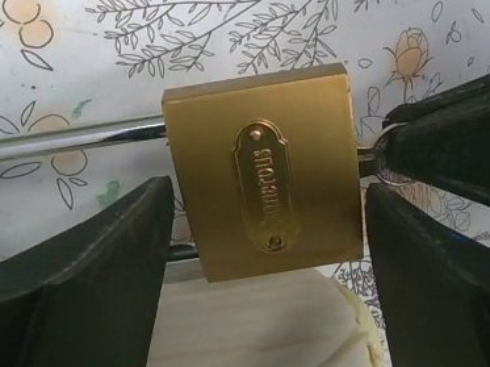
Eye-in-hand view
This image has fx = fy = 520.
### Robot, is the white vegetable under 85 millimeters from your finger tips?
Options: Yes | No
Yes

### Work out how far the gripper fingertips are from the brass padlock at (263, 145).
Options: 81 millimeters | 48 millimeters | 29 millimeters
29 millimeters

